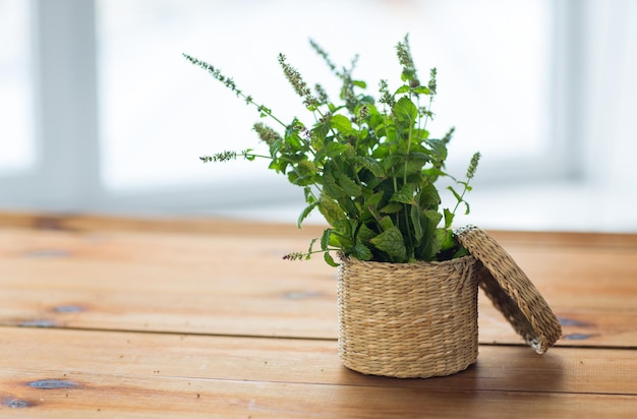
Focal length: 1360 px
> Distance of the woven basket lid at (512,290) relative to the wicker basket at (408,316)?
Close to 8 centimeters.
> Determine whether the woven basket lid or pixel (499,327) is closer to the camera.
The woven basket lid is closer.
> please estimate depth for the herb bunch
100 centimeters, roughly.
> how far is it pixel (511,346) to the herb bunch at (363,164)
Around 23 centimeters.
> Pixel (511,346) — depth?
112 centimeters, roughly.
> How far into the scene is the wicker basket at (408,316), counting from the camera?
102 centimeters from the camera.
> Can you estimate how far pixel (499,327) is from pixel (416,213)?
It's about 20 centimeters.
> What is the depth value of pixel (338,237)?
I'd estimate 104 centimeters.
